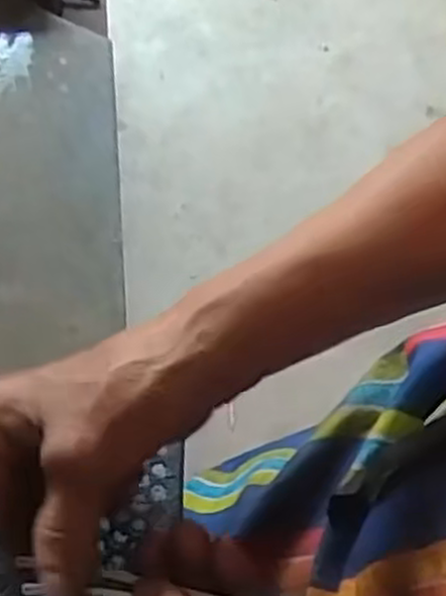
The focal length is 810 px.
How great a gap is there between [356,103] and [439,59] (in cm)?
17.1

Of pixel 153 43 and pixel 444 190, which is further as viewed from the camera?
pixel 153 43

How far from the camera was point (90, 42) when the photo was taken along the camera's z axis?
0.645 meters

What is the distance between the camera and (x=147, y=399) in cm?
29.8

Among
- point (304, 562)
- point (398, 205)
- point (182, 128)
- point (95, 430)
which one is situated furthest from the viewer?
point (182, 128)

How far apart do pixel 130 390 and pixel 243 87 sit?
1132 mm

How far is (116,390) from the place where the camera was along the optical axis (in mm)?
293

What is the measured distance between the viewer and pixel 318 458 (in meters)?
0.456

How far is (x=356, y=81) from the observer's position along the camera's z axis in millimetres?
1414

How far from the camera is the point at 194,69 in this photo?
137.6cm

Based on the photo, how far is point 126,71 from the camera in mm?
1368

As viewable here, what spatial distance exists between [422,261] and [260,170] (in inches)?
38.13

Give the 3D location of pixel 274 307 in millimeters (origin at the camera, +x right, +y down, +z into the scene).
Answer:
(20, 4, 321)

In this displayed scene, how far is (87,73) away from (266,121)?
0.758 m

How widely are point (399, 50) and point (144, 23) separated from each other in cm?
43.6

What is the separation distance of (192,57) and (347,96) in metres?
0.267

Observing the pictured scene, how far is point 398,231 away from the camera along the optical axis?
33.4 centimetres

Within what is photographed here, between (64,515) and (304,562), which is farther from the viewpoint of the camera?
(304,562)

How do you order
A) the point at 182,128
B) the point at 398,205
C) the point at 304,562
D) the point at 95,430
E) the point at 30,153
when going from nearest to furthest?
the point at 95,430 → the point at 398,205 → the point at 304,562 → the point at 30,153 → the point at 182,128

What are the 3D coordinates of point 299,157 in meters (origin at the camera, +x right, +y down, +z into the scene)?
(0.118, -0.222, 1.327)

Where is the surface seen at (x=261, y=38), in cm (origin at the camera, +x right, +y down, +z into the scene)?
(6.1, -43.6, 141.7)

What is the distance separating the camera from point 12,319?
20.17 inches

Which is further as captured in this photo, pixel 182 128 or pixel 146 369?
pixel 182 128
